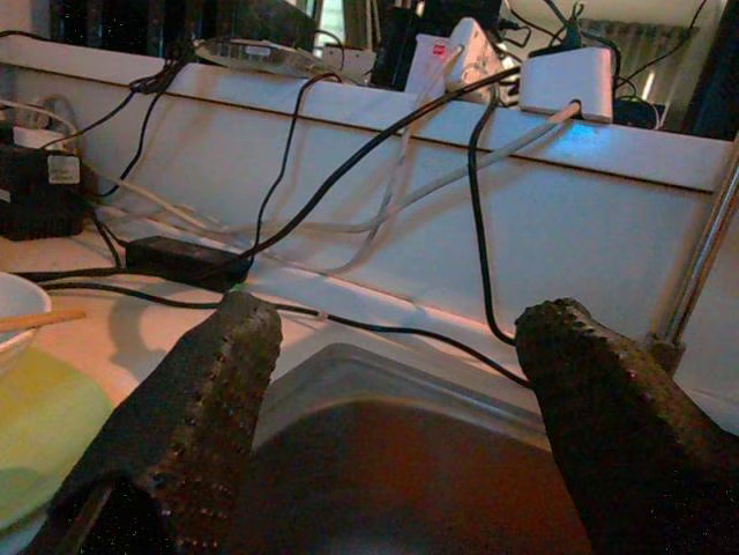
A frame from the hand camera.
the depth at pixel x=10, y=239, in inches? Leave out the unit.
21.5
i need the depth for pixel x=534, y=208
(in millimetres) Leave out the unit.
391
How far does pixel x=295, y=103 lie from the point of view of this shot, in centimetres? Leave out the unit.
46.4
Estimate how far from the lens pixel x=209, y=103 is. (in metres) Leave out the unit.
0.518
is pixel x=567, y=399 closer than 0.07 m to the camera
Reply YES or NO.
NO.
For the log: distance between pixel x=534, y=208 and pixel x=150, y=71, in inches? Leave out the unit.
18.4
